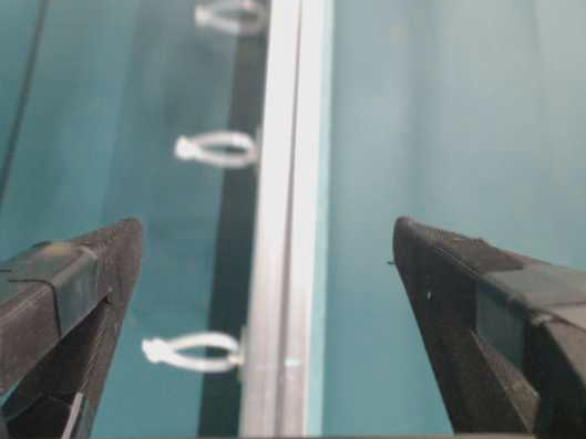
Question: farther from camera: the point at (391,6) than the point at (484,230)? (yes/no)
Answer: yes

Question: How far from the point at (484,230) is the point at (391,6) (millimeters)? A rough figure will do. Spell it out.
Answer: one hundred seventy-four millimetres

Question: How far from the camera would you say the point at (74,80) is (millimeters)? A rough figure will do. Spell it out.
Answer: four hundred thirty-six millimetres

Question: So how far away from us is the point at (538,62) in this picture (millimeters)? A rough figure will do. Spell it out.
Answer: four hundred seventy-one millimetres

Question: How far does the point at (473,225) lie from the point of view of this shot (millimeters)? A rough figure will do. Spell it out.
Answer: four hundred sixteen millimetres

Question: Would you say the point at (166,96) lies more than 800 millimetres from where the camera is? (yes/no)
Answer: no

